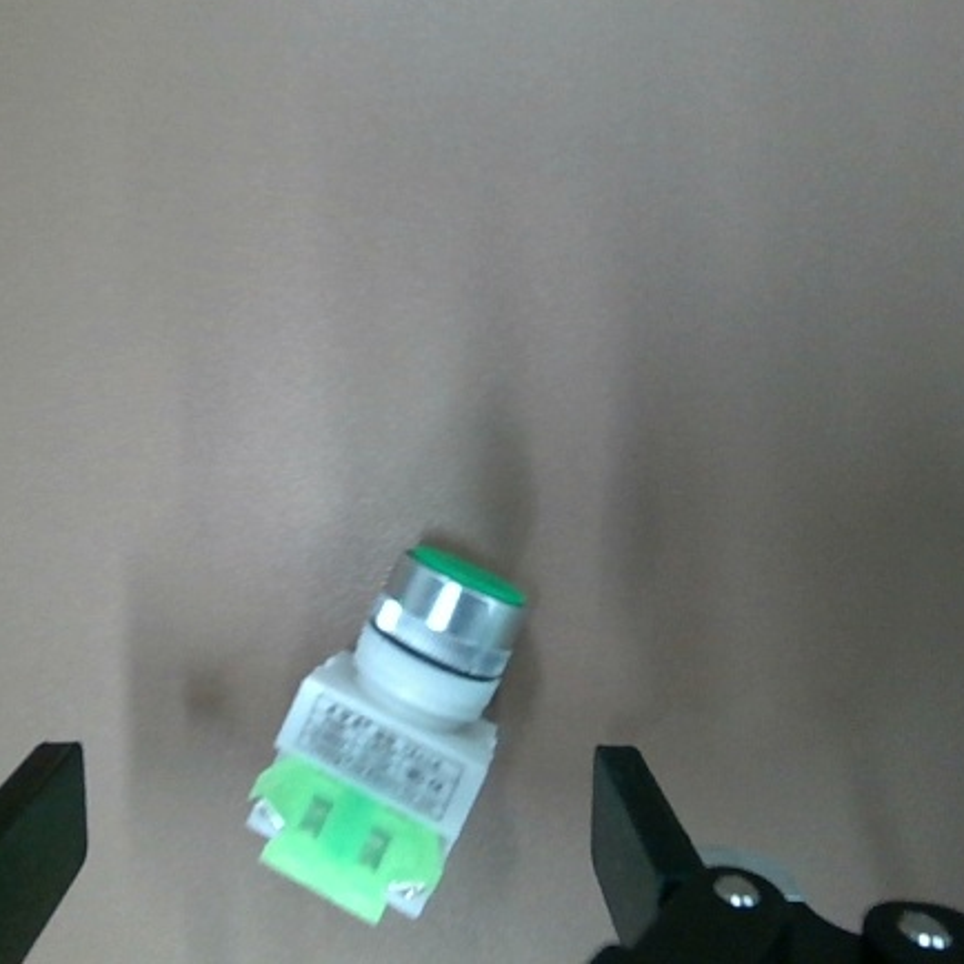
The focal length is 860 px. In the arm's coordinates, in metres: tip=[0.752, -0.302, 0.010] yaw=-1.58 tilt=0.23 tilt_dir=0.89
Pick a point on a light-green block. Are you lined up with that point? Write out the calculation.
Light-green block: at (354, 836)
Spot straight below the gripper: (341, 765)
Offset right in the picture ≈ 0.005 m
Offset up in the picture ≈ -0.009 m
Picture right, in the arm's axes = (cos(yaw), sin(yaw)) = (cos(-1.58), sin(-1.58)) = (-0.009, -1.000)
Picture up, in the arm's axes = (-sin(yaw), cos(yaw)) = (1.000, -0.009)
Move = offset right · picture right + offset up · picture up = 0.005 · (-0.009, -1.000) + (-0.009) · (1.000, -0.009) = (-0.009, -0.005) m
Target = tip + move = (0.752, -0.302) + (-0.009, -0.005) = (0.743, -0.307) m
Length of the move = √((-0.009)² + (-0.005)²) = 0.010 m
Lined up (within 0.02 m)? 0.010 < 0.02, so yes
